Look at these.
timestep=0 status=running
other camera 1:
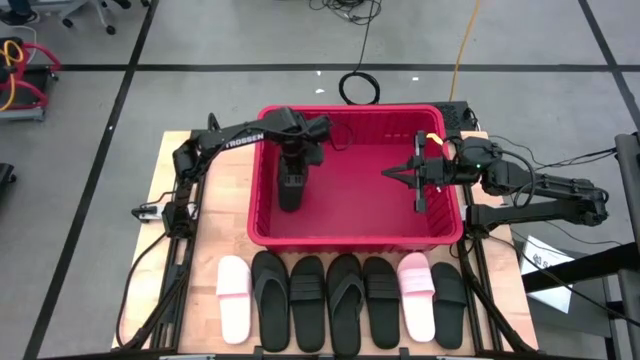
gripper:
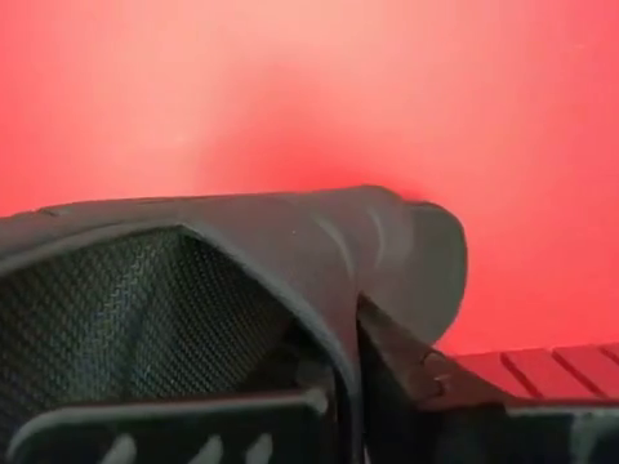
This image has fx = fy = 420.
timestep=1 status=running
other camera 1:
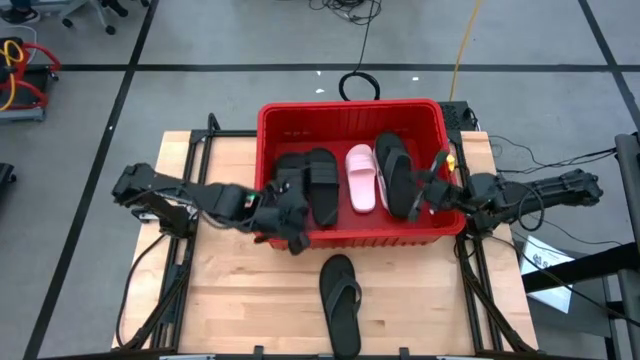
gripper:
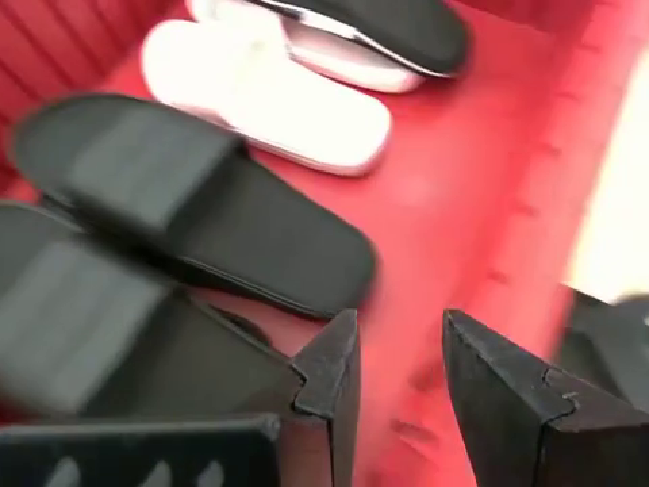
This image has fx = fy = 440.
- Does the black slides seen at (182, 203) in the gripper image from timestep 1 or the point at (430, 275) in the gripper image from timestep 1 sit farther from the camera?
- the point at (430, 275) in the gripper image from timestep 1
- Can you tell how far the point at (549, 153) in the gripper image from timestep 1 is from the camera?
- 0.177 m
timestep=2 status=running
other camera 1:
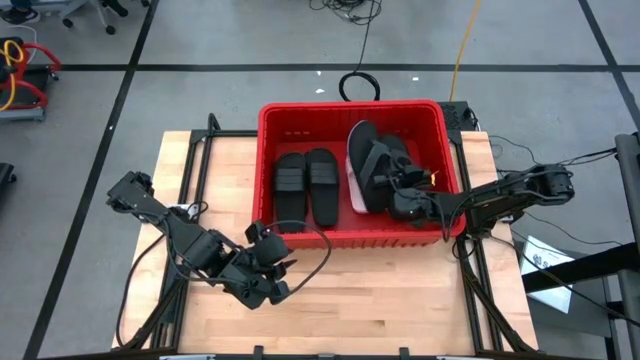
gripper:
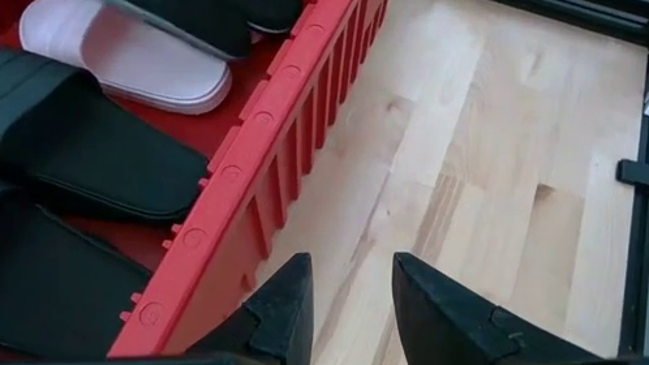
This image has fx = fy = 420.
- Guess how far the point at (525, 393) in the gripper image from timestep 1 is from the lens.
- 0.063 m
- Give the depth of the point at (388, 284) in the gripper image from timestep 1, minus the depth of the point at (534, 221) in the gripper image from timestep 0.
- 0.127 m
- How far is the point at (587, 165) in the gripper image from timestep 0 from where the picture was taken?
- 0.225 m
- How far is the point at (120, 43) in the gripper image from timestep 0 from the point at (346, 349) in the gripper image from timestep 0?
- 0.187 m
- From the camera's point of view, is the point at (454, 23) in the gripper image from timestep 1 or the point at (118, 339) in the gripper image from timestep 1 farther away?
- the point at (454, 23) in the gripper image from timestep 1
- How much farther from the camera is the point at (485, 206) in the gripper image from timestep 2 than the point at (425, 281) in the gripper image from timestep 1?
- 0.057 m
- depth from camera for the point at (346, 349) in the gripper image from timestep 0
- 0.075 m
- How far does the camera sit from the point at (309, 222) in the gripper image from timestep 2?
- 0.394 m
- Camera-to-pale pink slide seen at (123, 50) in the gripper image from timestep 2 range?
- 0.422 m
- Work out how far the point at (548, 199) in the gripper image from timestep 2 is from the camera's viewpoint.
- 0.422 m
